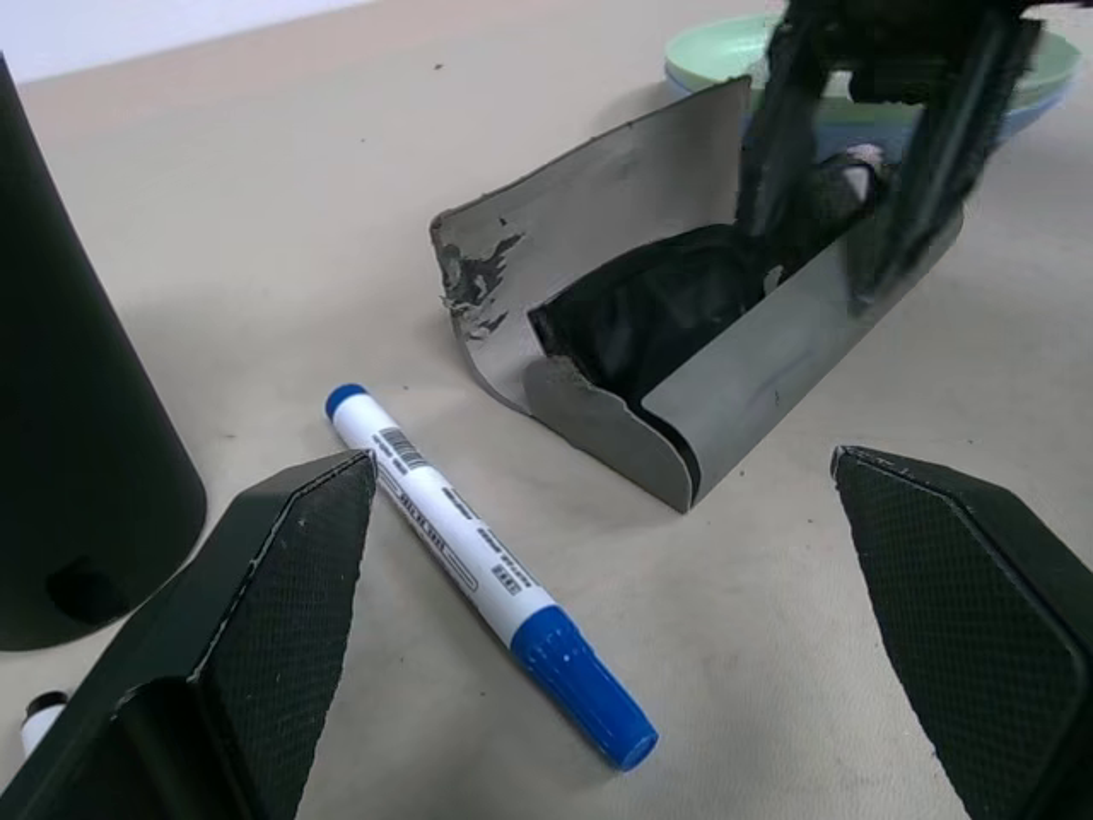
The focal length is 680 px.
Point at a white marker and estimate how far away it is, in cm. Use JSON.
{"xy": [549, 644], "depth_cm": 13.4}
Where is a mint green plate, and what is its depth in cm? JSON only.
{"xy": [711, 52], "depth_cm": 40.8}
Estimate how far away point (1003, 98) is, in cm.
16.8
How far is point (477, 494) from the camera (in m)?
0.185
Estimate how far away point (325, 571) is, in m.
0.082
